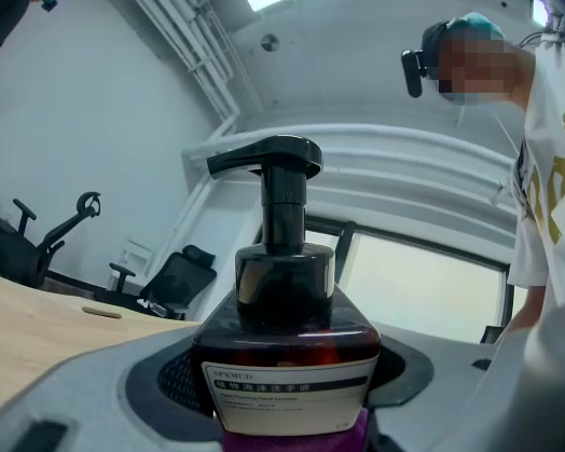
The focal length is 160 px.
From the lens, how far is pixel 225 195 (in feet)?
6.285

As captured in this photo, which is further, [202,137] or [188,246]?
[202,137]

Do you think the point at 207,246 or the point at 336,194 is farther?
the point at 207,246

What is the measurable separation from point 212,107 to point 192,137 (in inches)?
22.66

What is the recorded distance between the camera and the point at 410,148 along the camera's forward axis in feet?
3.045

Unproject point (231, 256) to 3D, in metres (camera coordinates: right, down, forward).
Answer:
(-0.488, 0.283, 1.494)

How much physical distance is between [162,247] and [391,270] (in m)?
2.303

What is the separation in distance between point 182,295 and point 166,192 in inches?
50.82

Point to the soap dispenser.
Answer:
(286,290)

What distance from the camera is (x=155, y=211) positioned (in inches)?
65.15

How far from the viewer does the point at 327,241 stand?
5.002 feet

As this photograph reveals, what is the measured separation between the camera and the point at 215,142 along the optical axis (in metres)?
1.522

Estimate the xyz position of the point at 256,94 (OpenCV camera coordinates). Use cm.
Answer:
(-34.7, -178.1, 190.3)

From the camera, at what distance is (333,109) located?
181.9 cm

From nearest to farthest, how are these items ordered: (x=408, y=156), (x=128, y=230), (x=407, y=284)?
1. (x=408, y=156)
2. (x=407, y=284)
3. (x=128, y=230)

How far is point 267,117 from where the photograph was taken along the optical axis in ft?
7.245

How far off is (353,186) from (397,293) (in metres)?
0.992

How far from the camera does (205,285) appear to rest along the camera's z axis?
126.0cm
